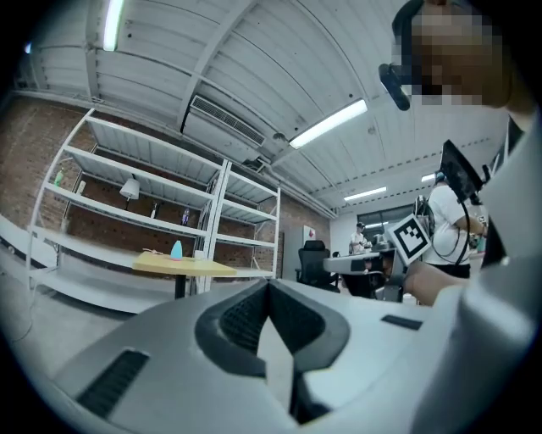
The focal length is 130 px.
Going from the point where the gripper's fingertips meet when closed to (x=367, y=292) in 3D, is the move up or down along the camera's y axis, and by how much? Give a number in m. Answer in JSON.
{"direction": "down", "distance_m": 0.095}

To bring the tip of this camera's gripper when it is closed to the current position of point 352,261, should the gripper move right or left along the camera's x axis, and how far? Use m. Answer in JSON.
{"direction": "right", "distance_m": 0.127}

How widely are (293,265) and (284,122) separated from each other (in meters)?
2.675

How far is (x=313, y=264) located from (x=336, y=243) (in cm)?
350.0

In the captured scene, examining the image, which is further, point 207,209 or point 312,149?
point 312,149

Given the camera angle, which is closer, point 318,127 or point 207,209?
point 318,127

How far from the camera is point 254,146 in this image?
2077 mm

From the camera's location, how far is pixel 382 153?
2026mm

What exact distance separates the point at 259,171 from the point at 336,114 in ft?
5.741

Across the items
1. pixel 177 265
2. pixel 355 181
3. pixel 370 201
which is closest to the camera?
pixel 177 265

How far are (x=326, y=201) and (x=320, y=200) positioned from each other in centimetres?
26.4

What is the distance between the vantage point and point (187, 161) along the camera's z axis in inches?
53.73

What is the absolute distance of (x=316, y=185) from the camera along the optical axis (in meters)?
3.570

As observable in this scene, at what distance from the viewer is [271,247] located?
270.4 centimetres

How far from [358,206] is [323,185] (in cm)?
224.1

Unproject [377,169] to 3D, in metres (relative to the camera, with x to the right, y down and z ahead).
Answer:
(2.657, -1.166, 2.538)

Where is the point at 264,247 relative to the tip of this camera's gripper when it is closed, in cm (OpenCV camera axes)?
(-12.9, 59.2, 248.0)

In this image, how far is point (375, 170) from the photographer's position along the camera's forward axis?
8.426ft

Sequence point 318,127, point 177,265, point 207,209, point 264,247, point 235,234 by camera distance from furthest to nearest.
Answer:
point 264,247 > point 235,234 > point 207,209 > point 318,127 > point 177,265

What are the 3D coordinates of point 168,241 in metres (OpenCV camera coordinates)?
(-1.382, 0.334, 1.461)

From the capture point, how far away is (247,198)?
2.391m

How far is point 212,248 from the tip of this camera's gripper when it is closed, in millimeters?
1352

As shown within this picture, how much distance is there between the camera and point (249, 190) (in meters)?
2.039

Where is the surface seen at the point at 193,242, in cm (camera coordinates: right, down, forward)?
(-112.1, 36.9, 168.4)

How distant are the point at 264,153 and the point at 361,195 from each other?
9.243 feet

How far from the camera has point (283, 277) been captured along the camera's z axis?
262.4 centimetres

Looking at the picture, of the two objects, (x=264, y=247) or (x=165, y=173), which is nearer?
(x=165, y=173)
